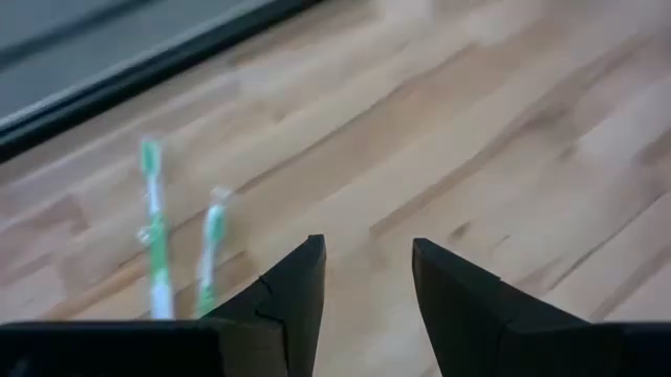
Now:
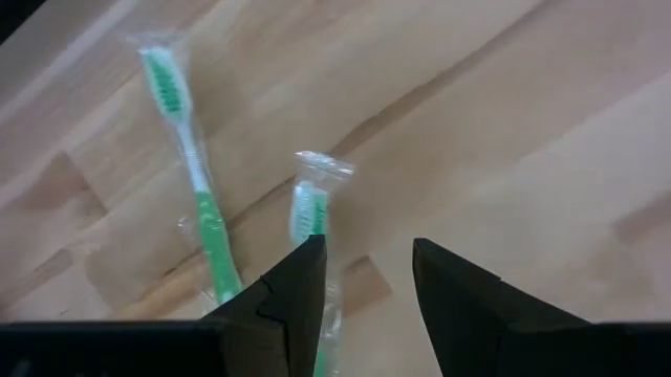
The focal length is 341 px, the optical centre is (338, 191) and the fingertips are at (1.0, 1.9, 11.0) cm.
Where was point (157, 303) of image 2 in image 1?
[106, 287]
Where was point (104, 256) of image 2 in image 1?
[78, 257]
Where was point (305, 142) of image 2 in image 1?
[220, 187]
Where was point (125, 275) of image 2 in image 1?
[88, 270]
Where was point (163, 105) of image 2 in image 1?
[144, 167]
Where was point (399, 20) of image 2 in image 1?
[270, 137]
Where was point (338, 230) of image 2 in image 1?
[229, 233]
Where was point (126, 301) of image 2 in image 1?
[82, 287]
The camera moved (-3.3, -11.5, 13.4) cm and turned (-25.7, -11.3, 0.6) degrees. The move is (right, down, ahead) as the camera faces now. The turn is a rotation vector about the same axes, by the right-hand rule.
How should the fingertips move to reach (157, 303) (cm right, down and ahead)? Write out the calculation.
Match in image 1: (106, 287)
Lens distortion: small
With the camera's turn undone = (106, 287) rotated by (25.7, 11.3, -0.6) degrees = (198, 131)
Disparity in y = 131 - 303 = -172 px
Pixels from centre = 131 - 191 = -60 px
Depth = (focal length * move down - pixels from centre * move ahead) / disparity = (341 * (-11.5) - (-60) * 13.4) / (-172) = (-3921.5 - (-804)) / (-172) = -3117.5 / (-172) = 18.1 cm
Right of the camera = (x - centre x) * depth / focal length = (157 - 338) * 18.1 / 341 = -9.6 cm
Down from the camera = (y - centre y) * depth / focal length = (303 - 191) * 18.1 / 341 = 5.9 cm
Offset = (right, down, depth) - fingertips = (-9.6, 5.9, 18.1) - (1.0, 1.9, 11.0) = (-10.6, 4.0, 7.1) cm
Would the fingertips close on that exact spot? no
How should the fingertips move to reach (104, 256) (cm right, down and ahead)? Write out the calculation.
Match in image 1: (78, 257)
Lens distortion: small
With the camera's turn undone = (78, 257) rotated by (25.7, 11.3, -0.6) degrees = (169, 104)
Disparity in y = 104 - 256 = -152 px
Pixels from centre = 104 - 191 = -87 px
Depth = (focal length * move down - pixels from centre * move ahead) / disparity = (341 * (-11.5) - (-87) * 13.4) / (-152) = (-3921.5 - (-1165.8)) / (-152) = -2755.7 / (-152) = 18.1 cm
Right of the camera ≈ -12.6 cm
Down from the camera ≈ 3.5 cm
Offset = (right, down, depth) - fingertips = (-12.6, 3.5, 18.1) - (1.0, 1.9, 11.0) = (-13.6, 1.6, 7.1) cm
Would the fingertips close on that exact spot? no
